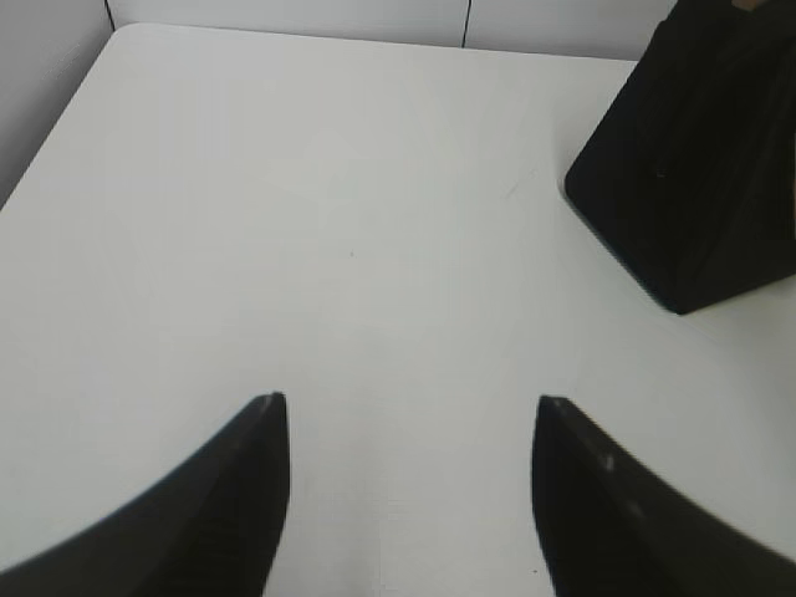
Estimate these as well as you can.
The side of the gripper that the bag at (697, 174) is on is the right.
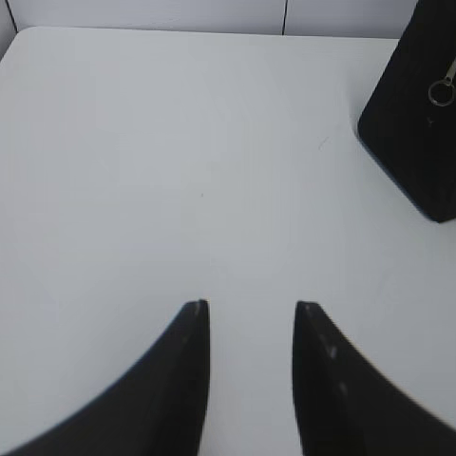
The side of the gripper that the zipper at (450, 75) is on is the right.
